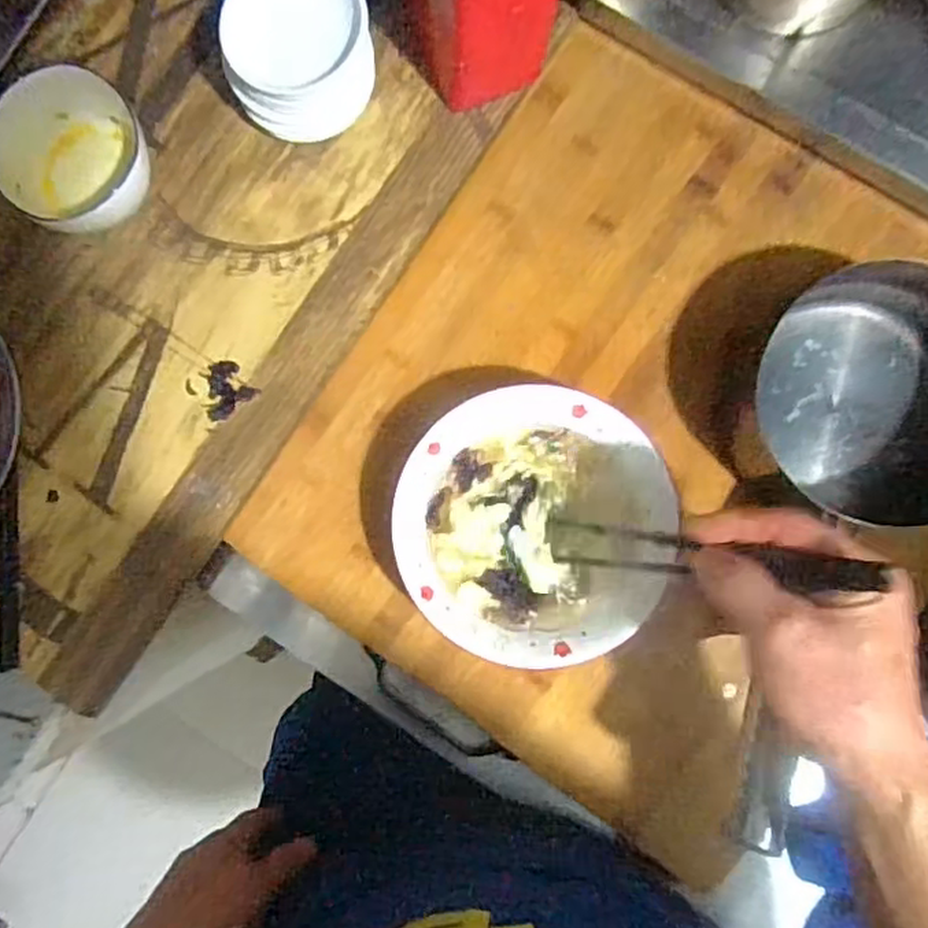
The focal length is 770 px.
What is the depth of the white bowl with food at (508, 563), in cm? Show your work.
Endpoints: (389, 526), (680, 526)
True size ≈ 19.3 cm
Size in the image = 680 − 389 = 291 px
Depth = focal length × true size / size in the image = 770 × 19.3 / 291 = 51.1 cm
